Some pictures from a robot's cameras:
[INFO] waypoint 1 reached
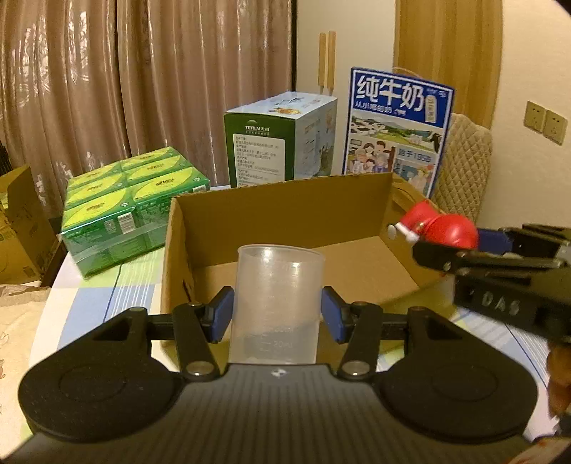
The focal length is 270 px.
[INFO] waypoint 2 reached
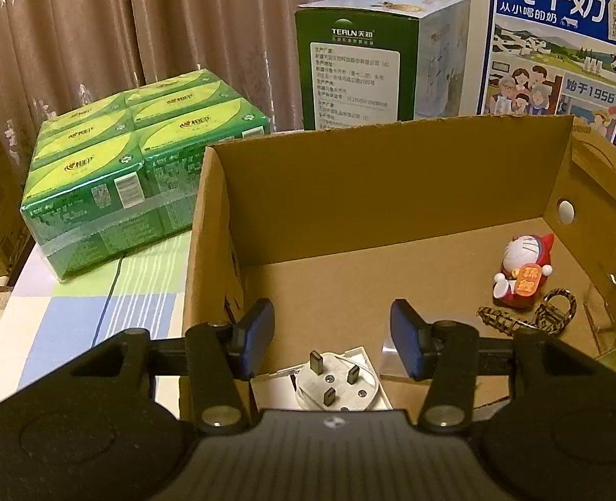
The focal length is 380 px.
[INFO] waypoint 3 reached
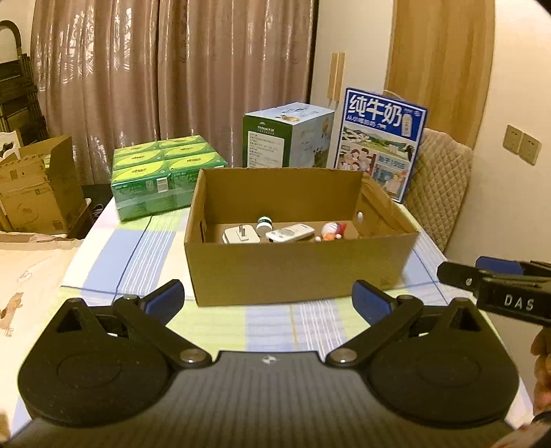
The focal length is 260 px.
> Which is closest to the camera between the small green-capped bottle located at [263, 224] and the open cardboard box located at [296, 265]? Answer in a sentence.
Looking at the small green-capped bottle located at [263, 224] and the open cardboard box located at [296, 265], what sits nearer the lens is the open cardboard box.
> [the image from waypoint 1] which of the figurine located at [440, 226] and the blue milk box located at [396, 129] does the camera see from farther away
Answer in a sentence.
Of the figurine located at [440, 226] and the blue milk box located at [396, 129], the camera is farther from the blue milk box.
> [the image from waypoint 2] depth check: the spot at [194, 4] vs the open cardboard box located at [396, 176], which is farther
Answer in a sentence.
Comparing the open cardboard box located at [396, 176] and the spot at [194, 4], the more distant object is the spot at [194, 4].
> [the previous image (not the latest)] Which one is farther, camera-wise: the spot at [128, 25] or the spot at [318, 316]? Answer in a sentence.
Of the spot at [128, 25] and the spot at [318, 316], the one farther from the camera is the spot at [128, 25].
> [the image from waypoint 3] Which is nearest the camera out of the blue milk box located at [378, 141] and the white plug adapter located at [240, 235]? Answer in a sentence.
The nearer to the camera, of the blue milk box located at [378, 141] and the white plug adapter located at [240, 235], is the white plug adapter.
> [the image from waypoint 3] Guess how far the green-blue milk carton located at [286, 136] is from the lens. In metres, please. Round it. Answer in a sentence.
From the lens, the green-blue milk carton located at [286, 136] is about 0.51 meters away.
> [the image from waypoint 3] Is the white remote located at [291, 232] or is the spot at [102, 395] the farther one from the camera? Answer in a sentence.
Between the white remote located at [291, 232] and the spot at [102, 395], the object deeper in the scene is the white remote located at [291, 232].
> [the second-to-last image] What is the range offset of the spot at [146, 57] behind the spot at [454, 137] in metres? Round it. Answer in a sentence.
Compared with the spot at [454, 137], the spot at [146, 57] is farther from the lens by 0.78 meters.
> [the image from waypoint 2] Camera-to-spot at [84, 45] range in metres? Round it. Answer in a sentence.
In camera coordinates, the spot at [84, 45] has a depth of 1.05 meters.
